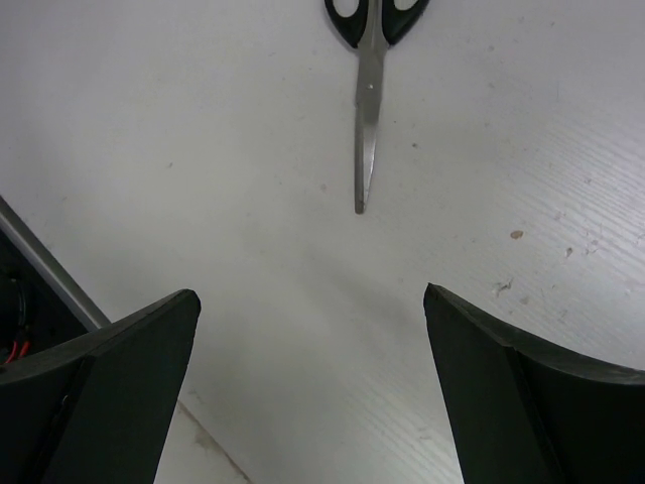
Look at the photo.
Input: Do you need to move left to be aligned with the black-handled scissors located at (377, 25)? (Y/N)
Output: N
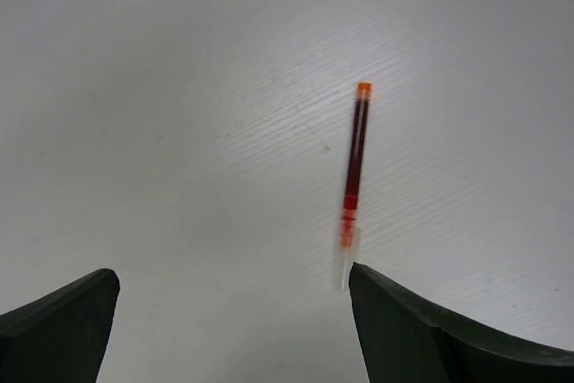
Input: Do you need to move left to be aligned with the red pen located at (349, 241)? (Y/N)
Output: N
